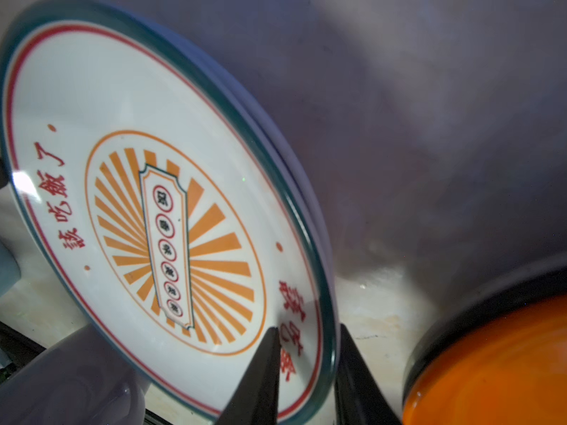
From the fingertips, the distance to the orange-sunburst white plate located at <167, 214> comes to 7.8 cm.
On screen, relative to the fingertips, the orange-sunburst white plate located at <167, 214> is higher.
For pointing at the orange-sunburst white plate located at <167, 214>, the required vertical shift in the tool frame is up.
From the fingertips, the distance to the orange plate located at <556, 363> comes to 9.1 cm.
